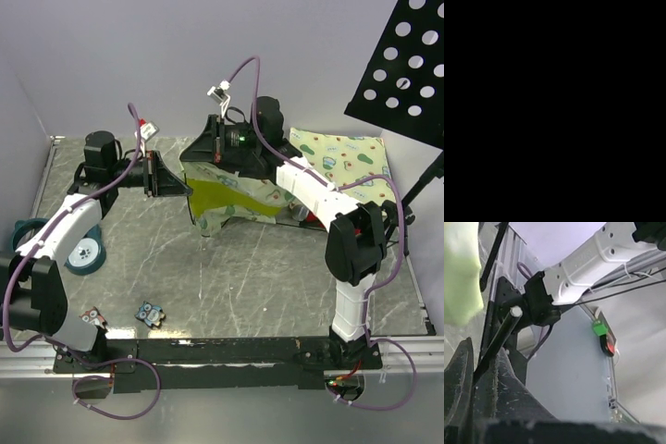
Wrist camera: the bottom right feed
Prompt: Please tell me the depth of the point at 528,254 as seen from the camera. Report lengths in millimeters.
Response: Close to 892mm.

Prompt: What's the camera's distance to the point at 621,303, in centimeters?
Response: 121.1cm, roughly.

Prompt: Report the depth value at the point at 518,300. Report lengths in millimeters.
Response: Roughly 653mm.

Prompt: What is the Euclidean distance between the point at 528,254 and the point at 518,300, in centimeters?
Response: Estimated: 28.0cm.

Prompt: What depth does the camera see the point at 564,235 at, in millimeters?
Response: The depth is 885mm.

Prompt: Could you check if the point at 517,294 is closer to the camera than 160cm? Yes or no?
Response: Yes

